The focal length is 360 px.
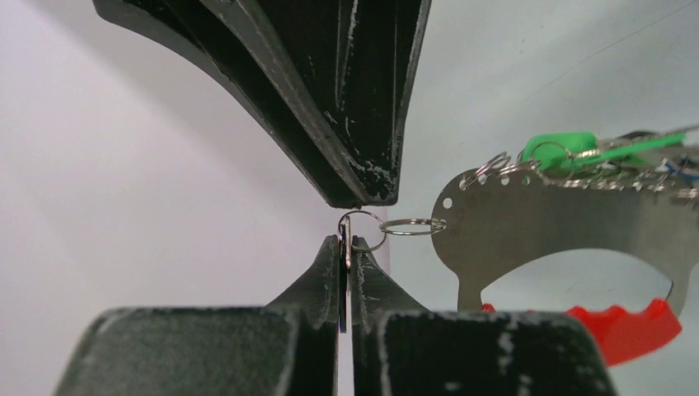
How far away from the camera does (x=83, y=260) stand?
527mm

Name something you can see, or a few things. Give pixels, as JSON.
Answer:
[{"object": "keys", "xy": [577, 148]}, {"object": "flat metal plate", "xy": [537, 214]}, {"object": "red keyring", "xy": [627, 326]}, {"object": "small silver ring", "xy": [374, 221]}]

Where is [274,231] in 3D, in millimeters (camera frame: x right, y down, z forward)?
(-140, 59, 638)

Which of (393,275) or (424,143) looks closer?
(424,143)

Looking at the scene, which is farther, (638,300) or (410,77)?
(638,300)

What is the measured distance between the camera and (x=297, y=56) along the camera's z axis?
0.343ft

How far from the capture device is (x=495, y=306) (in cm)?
45.0

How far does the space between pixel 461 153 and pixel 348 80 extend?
42.9 cm

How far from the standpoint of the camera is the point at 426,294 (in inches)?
23.44

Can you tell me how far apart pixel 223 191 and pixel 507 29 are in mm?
490

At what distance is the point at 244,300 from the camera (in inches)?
24.00

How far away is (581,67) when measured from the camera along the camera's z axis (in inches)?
13.62

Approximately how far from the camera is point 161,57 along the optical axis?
593 millimetres

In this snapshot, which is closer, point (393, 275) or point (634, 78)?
point (634, 78)

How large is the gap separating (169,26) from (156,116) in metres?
0.53

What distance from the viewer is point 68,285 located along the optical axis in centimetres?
51.7

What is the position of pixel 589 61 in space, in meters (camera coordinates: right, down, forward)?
(0.230, -0.132, 0.339)

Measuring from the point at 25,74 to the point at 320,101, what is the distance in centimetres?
64.6
